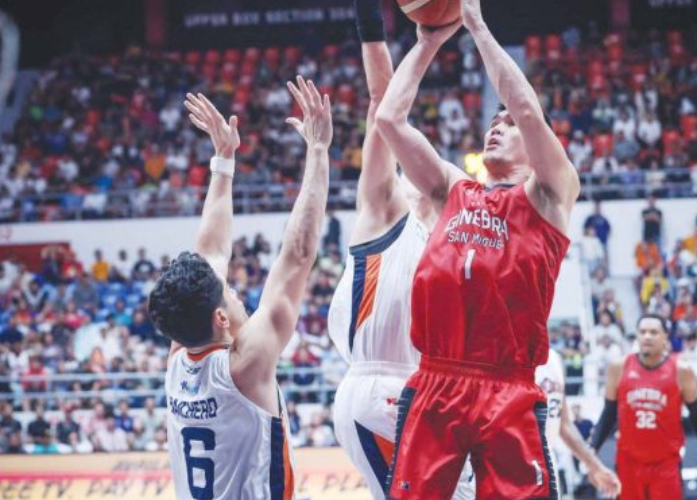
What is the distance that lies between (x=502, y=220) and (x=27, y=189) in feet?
59.0

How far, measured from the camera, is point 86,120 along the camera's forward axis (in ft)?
76.2

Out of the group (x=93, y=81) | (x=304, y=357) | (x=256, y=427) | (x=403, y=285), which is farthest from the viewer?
(x=93, y=81)

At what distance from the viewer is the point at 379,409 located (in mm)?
5015

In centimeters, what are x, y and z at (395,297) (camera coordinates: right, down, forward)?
(20, 20, 510)

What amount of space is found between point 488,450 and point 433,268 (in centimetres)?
68

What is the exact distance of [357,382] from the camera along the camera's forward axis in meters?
5.12

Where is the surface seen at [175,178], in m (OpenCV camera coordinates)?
(-3.03, -1.26, 21.38)

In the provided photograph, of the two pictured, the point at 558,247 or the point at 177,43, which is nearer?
the point at 558,247

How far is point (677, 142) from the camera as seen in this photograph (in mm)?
20543

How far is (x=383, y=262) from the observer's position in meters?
5.17

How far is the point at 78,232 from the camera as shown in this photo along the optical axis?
1989 cm

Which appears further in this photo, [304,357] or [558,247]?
[304,357]

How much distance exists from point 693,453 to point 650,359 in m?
5.71

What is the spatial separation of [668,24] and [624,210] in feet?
22.3

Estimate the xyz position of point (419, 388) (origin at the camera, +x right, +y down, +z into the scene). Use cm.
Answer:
(26, 50, 436)

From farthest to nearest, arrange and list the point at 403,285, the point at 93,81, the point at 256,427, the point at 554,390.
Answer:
the point at 93,81, the point at 554,390, the point at 403,285, the point at 256,427

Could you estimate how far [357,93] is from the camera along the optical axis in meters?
23.2

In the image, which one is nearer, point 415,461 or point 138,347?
point 415,461

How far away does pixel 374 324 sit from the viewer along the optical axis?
5.13 meters

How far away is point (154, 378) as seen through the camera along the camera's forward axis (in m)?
16.3

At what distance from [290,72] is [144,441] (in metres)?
10.5

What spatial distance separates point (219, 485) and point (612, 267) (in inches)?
613
